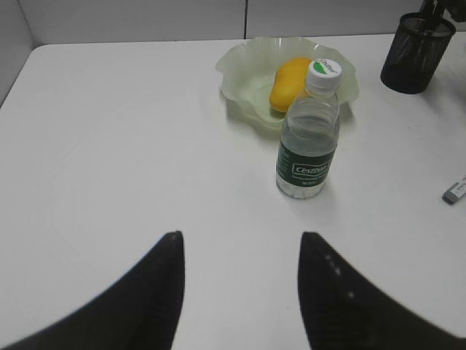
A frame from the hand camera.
If both were identical tools, which would look larger to this wrist camera, the mango or the bottle at (311, 124)?
the bottle
Suppose the mango and the bottle at (311, 124) traded spots. Would the mango then be farther from the camera than the bottle at (311, 124)?
no
